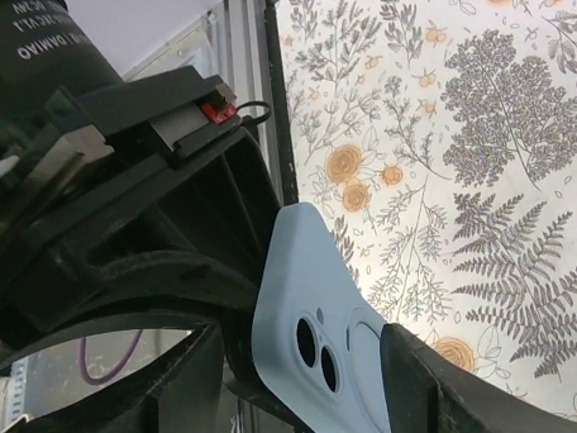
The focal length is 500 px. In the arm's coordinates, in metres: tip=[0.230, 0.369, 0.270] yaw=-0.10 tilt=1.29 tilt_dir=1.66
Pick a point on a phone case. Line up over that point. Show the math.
Phone case: pixel (316, 351)
Going straight down, the gripper lands at: (297, 338)
Gap right in the picture: about 0.000 m
Gap up in the picture: about -0.002 m
Picture right, in the arm's axes = (cos(yaw), sin(yaw)) = (cos(-0.10), sin(-0.10)) = (0.995, -0.100)
Picture up, in the arm's axes = (-sin(yaw), cos(yaw)) = (0.100, 0.995)
Move = gap right * picture right + gap up * picture up = 0.000 * (0.995, -0.100) + (-0.002) * (0.100, 0.995) = (0.000, -0.002) m
Target = tip + move = (0.230, 0.369) + (0.000, -0.002) = (0.230, 0.367) m
Distance to move = sqrt(0.000^2 + (-0.002)^2) = 0.002 m
Already lined up (within 0.02 m)? 0.002 < 0.02, so yes
